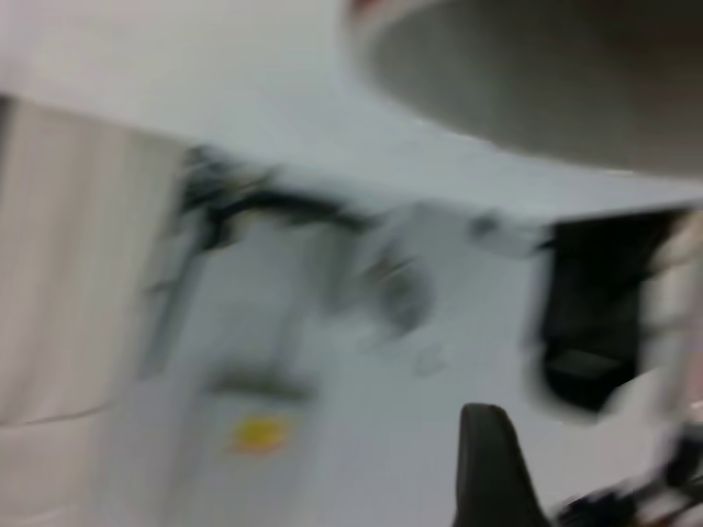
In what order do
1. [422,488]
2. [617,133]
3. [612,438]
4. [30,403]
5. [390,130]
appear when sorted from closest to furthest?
[617,133] < [390,130] < [30,403] < [612,438] < [422,488]

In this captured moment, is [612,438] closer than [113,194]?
No

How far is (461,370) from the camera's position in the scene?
1.979m

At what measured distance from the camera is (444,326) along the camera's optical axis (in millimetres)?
2041

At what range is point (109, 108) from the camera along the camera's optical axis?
61.5 centimetres

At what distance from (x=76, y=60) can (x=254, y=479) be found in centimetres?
204.0

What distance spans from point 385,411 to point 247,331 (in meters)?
0.532

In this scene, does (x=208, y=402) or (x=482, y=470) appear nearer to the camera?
(x=482, y=470)

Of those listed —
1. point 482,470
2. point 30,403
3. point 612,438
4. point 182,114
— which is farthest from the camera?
point 612,438

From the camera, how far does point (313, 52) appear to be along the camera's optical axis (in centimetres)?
34.0

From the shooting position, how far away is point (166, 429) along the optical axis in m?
2.219

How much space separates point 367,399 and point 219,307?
57.4cm

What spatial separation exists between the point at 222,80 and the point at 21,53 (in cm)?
16.0

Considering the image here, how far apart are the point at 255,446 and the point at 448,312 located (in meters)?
0.839

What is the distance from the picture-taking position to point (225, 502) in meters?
2.293

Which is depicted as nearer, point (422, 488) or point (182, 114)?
point (182, 114)

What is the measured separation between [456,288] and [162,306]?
867mm

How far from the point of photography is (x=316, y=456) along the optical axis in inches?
89.79

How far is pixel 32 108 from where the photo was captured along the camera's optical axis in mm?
665

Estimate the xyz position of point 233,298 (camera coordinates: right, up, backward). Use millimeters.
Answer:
(-372, -95, -2212)

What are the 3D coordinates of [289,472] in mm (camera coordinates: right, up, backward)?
(-194, -704, -2318)

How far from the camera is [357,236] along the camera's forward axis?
2.279m

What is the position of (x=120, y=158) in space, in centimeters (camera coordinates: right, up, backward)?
(-24.0, 11.8, -71.6)
